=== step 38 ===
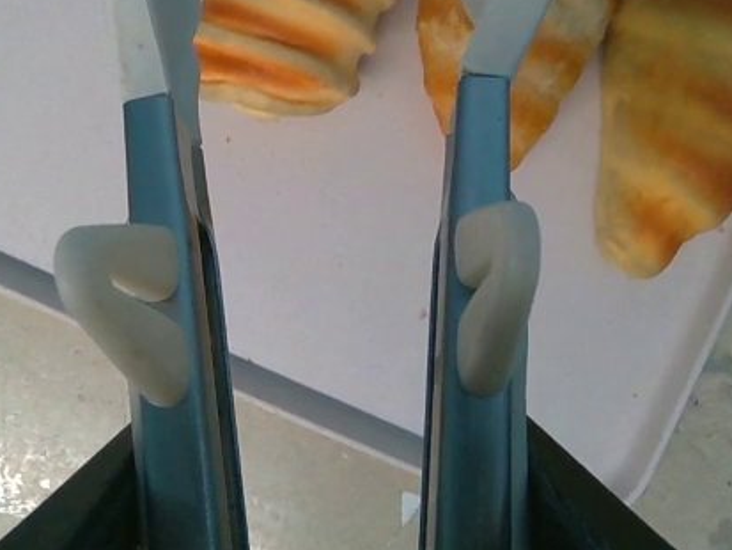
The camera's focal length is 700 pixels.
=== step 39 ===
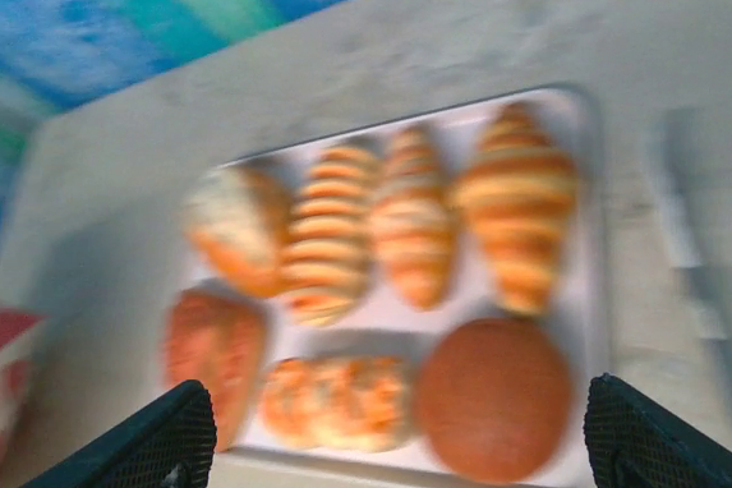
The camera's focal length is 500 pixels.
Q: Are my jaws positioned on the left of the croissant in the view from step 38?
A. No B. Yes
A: B
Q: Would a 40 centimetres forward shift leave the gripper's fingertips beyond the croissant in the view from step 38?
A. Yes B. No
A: A
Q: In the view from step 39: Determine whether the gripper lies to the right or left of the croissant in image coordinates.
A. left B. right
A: A
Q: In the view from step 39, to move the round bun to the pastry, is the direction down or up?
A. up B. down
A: A
